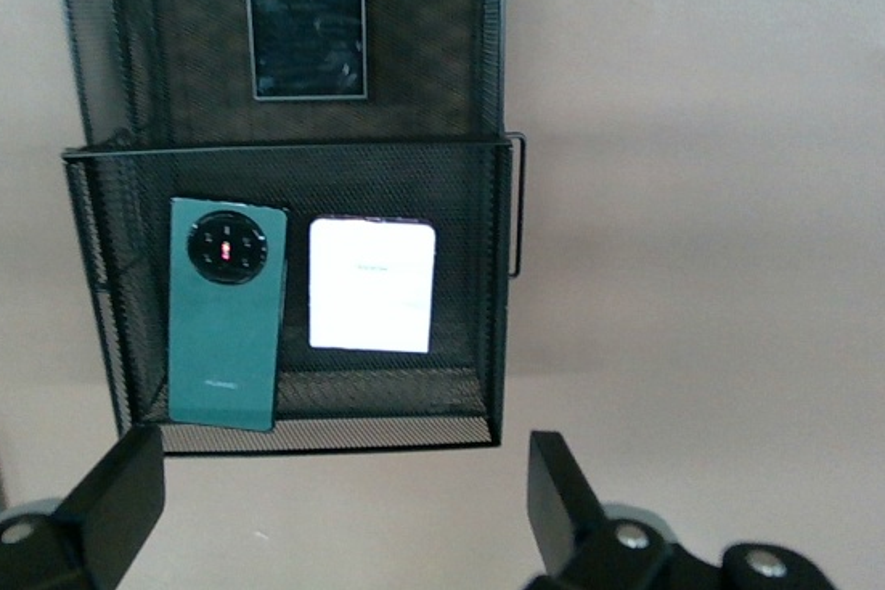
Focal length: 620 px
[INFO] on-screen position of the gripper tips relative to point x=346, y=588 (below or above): above
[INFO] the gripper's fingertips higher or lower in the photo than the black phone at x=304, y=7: lower
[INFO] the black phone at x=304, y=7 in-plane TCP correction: 4.2 cm to the left and 16.4 cm up
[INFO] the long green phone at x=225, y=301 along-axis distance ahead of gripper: 21.8 cm
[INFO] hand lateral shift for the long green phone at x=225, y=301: 9.0 cm to the left
